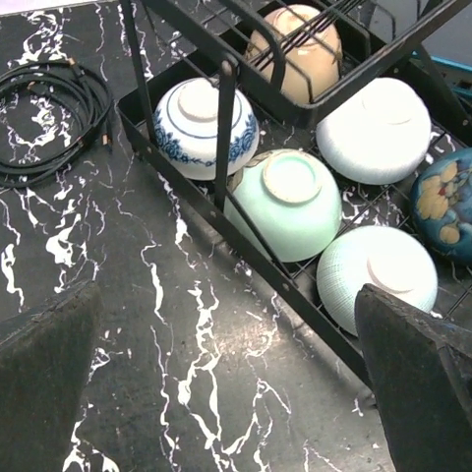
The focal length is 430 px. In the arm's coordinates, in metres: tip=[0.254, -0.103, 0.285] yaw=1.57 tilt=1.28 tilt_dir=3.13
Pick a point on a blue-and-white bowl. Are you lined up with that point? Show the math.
Blue-and-white bowl: pixel (185, 117)
Where the gripper would land if lowered straight down: (215, 372)
Offset right in the picture ≈ -0.036 m
Offset up in the picture ≈ 0.229 m
Picture right, in the arm's axes = (cos(yaw), sin(yaw)) = (cos(1.57), sin(1.57)) = (0.001, 1.000)
Picture up, in the arm's axes = (-sin(yaw), cos(yaw)) = (-1.000, 0.001)
Move = offset right × picture right + offset up × picture up = -0.036 × (0.001, 1.000) + 0.229 × (-1.000, 0.001) = (-0.229, -0.036) m
Goal = tip + move = (0.254, -0.103) + (-0.229, -0.036) = (0.025, -0.139) m
Length of the move = √((-0.229)² + (-0.036)²) = 0.232 m
Lined up (within 0.02 m)? 0.232 ≥ 0.02, so no
